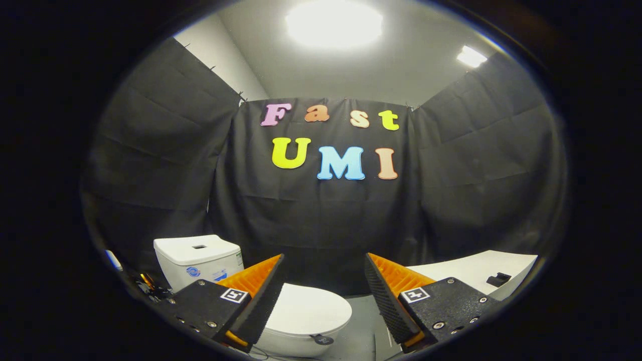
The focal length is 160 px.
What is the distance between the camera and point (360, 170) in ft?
4.162

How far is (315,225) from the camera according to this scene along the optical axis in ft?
3.856

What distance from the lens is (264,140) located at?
4.091 ft

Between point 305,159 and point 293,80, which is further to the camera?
point 293,80

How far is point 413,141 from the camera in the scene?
1.303 metres

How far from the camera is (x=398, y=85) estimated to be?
1709 millimetres

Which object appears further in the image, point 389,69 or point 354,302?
point 389,69

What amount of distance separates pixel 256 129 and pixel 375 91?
1769 millimetres

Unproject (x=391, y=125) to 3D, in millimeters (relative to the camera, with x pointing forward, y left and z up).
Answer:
(1363, -607, 663)

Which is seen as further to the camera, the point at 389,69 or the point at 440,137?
the point at 389,69

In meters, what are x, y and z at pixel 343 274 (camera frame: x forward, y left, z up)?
(1.138, -0.127, -0.794)

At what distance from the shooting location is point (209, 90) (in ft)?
2.860

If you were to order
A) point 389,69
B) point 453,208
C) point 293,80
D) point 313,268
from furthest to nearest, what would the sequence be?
point 293,80 > point 389,69 > point 313,268 > point 453,208

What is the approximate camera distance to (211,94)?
906 mm

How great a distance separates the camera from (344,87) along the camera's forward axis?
1.947 meters

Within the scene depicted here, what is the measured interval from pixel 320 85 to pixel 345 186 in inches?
73.00

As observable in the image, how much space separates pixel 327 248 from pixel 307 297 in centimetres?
69.0

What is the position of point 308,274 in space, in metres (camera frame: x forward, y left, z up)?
(1.118, 0.150, -0.787)

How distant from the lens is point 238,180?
113.7 cm

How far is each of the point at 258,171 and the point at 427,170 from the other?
1.371m

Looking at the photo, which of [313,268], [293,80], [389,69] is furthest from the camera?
[293,80]

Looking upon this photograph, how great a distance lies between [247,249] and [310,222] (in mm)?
572

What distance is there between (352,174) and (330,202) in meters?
0.308
